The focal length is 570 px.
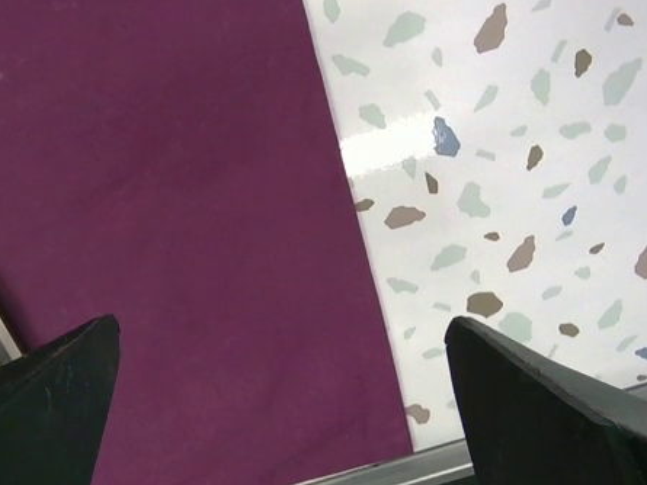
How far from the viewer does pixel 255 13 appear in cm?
25.2

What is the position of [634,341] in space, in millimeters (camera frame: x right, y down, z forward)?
(187, 60, 353)

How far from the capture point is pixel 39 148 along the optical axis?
0.26 metres

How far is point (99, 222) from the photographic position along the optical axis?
0.899 ft

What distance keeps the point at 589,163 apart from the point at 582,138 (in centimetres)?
1.4

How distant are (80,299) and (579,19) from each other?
279mm

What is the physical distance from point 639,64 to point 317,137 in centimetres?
16.1

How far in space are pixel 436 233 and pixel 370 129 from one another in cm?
6.7

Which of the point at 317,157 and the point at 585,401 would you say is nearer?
the point at 585,401

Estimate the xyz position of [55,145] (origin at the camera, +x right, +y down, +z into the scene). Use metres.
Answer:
(-0.124, -0.045, 0.258)

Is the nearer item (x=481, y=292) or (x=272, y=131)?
(x=272, y=131)

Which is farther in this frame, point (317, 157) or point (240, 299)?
point (240, 299)

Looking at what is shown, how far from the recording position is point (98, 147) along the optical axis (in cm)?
26.1

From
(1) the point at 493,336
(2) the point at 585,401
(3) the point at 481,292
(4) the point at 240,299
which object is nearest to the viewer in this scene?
(2) the point at 585,401

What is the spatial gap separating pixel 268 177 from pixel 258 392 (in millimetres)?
126

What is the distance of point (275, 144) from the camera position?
0.28 meters

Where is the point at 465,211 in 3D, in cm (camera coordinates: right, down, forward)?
(7.4, -1.6, 30.4)

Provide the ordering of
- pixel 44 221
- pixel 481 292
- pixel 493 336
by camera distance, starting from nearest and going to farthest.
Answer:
pixel 493 336 → pixel 44 221 → pixel 481 292

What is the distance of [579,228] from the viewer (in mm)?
318

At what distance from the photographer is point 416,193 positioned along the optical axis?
11.68 inches

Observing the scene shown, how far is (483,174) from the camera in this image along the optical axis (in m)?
0.30

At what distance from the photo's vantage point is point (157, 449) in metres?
0.33

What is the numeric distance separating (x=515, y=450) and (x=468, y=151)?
20.7 centimetres
